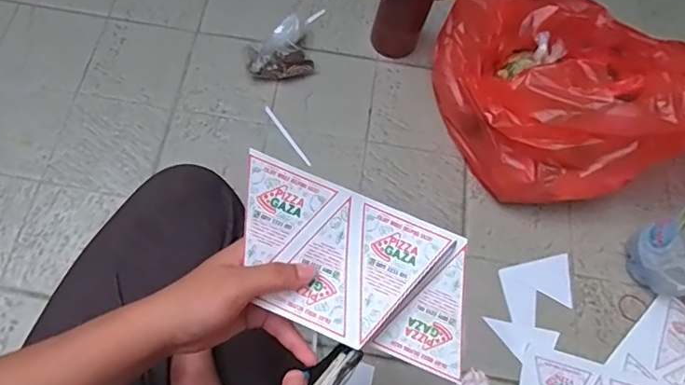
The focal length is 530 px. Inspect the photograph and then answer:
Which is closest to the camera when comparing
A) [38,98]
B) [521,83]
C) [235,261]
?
[235,261]

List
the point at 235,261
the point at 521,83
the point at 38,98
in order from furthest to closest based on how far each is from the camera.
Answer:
the point at 38,98 > the point at 521,83 > the point at 235,261

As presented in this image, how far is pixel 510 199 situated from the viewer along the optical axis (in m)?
0.670

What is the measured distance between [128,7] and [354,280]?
61.2 centimetres

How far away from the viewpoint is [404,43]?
0.742 meters

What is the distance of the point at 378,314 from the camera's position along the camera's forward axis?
1.140 feet

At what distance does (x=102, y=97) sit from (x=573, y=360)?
0.667 meters

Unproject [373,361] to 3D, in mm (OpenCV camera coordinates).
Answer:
(32, 187, 613)

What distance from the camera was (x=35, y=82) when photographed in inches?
26.67

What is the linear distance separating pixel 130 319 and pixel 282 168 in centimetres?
13.4

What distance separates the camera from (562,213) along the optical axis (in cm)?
70.4

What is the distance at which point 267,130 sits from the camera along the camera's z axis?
69.9 centimetres

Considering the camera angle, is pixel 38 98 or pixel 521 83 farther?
pixel 38 98

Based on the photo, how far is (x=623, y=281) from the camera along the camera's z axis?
68.3 cm

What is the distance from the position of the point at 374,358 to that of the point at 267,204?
1.113ft

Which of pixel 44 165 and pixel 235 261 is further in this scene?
pixel 44 165

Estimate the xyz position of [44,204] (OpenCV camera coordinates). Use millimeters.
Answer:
(-370, 15, 626)

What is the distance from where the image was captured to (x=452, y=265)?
0.360m

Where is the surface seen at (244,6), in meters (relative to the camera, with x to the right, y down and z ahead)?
(-0.150, -0.284, 0.778)

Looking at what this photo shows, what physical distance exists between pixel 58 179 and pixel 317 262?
17.85 inches

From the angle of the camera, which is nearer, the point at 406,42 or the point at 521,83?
the point at 521,83

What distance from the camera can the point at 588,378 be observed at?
2.074 ft

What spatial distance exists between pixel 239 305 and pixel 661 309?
0.562m
